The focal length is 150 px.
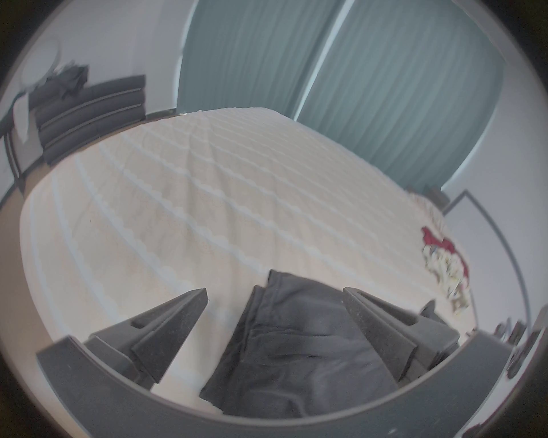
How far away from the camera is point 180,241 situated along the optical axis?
0.179m

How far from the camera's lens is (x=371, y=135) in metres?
1.128

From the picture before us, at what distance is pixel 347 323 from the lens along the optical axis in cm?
18.0

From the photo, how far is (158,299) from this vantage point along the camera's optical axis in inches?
4.93

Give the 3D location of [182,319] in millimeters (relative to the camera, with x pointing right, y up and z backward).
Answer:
(-48, -53, -62)

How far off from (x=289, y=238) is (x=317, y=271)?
0.236 ft

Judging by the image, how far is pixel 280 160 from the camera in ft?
1.409

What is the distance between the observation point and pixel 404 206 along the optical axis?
70.1 centimetres

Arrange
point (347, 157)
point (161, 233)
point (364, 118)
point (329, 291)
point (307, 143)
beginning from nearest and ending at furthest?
point (161, 233)
point (329, 291)
point (307, 143)
point (347, 157)
point (364, 118)

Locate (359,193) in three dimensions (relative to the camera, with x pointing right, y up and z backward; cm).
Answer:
(32.6, 9.8, -51.0)

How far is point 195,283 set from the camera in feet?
0.504

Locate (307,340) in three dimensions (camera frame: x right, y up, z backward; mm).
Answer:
(42, -150, -149)

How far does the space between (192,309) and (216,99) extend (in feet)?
6.443

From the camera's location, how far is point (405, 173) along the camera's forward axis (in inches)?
48.21

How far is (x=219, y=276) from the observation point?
6.70 inches

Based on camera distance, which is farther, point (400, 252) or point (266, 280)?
point (400, 252)

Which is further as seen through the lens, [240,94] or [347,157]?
[240,94]

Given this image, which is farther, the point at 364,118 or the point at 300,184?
the point at 364,118

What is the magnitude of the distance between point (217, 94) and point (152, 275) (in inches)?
75.01

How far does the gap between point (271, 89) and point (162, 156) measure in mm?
1417

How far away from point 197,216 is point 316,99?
1487 millimetres

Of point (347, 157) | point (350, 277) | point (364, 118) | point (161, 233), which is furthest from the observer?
point (364, 118)

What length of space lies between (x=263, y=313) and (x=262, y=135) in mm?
581
